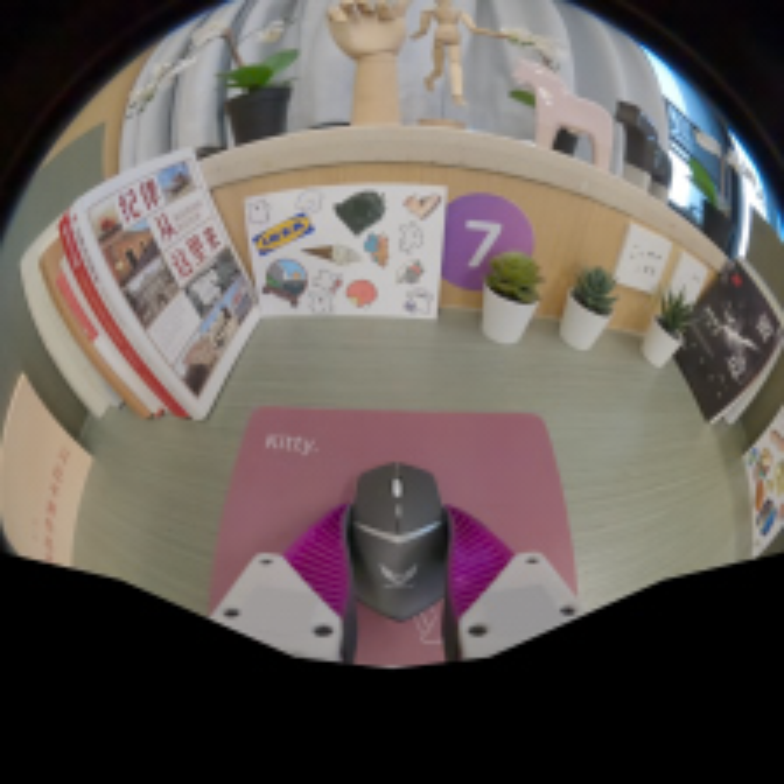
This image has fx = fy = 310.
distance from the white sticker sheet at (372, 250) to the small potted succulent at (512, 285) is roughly 146 mm
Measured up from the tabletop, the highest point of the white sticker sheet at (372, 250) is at 141 mm.
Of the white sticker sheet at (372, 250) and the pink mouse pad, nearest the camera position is the pink mouse pad.
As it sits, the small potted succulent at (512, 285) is 90 mm tall.
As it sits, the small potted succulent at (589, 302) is 90 mm tall.
